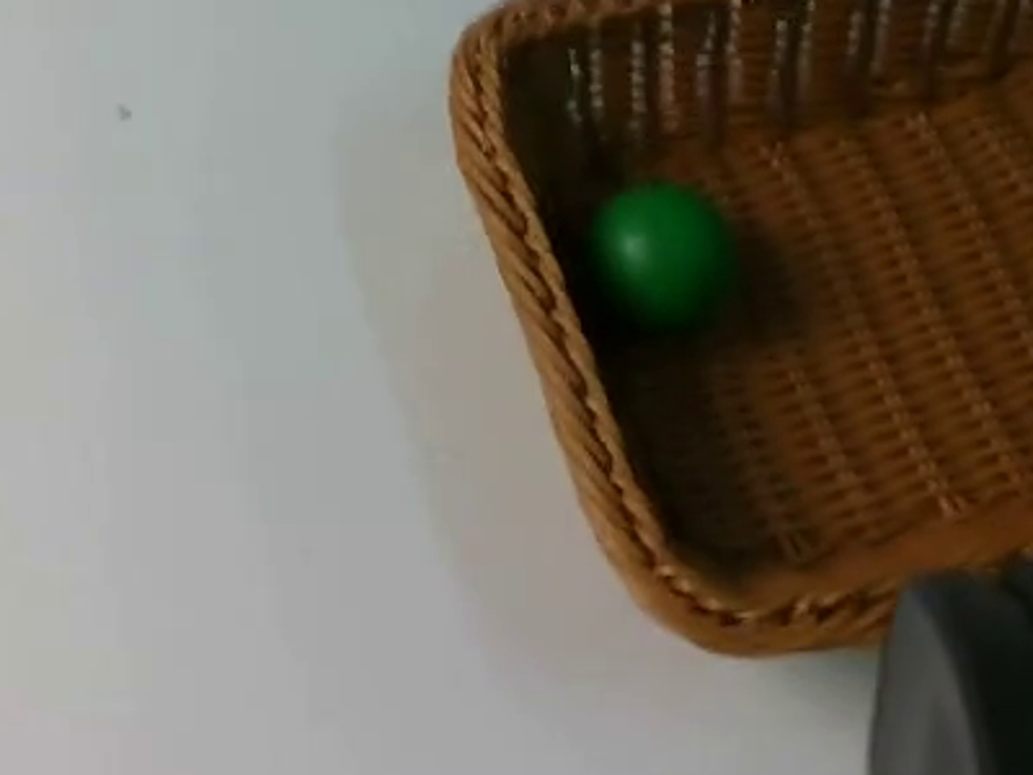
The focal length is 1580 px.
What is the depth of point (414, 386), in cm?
47.1
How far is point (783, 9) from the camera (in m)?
0.484
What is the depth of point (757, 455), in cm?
45.8
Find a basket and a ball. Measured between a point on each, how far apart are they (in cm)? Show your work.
Basket: at (517, 236), depth ≈ 42.8 cm
Ball: at (659, 251), depth ≈ 45.0 cm
Offset across the image ≈ 4.2 cm
Depth offset = 45.0 - 42.8 = 2.2 cm
Straight-line distance = sqrt(offset across the image^2 + depth offset^2) = sqrt(4.2^2 + 2.2^2) = 4.7 cm
